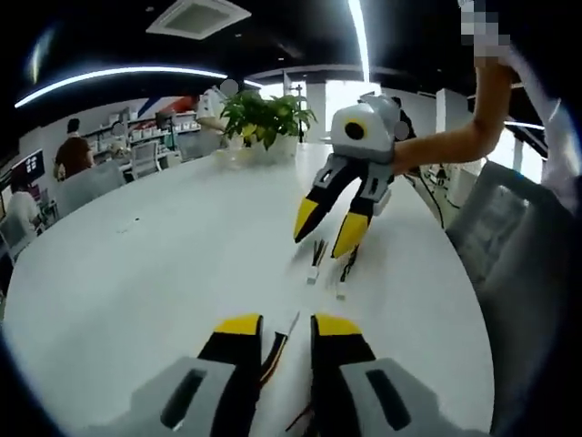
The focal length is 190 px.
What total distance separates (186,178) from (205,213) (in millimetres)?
403

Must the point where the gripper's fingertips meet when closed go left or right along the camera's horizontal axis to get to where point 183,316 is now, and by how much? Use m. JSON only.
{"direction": "left", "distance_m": 0.095}

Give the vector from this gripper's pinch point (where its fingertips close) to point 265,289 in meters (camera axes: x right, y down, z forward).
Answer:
(-0.021, 0.011, 0.054)

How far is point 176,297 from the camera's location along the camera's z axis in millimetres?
161

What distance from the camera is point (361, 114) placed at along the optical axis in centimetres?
17.1

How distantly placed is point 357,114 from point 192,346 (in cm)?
27.0

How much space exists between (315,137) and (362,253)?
5.225 m

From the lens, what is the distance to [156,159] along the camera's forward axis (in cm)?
240.2

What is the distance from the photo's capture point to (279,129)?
2.191ft

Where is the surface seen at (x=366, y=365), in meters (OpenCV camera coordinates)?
(0.031, 0.056, 0.058)

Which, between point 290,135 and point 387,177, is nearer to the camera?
point 387,177

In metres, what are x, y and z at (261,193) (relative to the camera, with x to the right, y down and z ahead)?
(-0.065, -0.075, 0.433)

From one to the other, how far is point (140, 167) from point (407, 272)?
10.839ft

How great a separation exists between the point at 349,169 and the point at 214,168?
689mm

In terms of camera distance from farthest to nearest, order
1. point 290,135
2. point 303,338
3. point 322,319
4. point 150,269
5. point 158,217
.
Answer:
point 290,135
point 158,217
point 150,269
point 303,338
point 322,319

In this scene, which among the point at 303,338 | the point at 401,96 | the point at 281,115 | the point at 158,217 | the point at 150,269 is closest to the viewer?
the point at 303,338

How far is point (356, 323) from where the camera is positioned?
14.0 centimetres

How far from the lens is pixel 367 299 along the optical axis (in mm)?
164

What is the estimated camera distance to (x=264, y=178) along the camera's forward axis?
1.818 feet

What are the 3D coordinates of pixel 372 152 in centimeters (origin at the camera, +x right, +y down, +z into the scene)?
(9.5, -8.5, 19.5)

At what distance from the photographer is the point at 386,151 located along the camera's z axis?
0.603 feet

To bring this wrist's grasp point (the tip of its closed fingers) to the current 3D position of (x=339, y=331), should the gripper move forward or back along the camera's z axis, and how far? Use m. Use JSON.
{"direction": "back", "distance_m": 0.035}

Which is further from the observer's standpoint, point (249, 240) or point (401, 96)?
point (401, 96)

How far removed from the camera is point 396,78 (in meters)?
3.349

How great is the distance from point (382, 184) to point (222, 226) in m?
0.241

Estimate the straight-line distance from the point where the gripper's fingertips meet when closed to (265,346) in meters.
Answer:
0.043
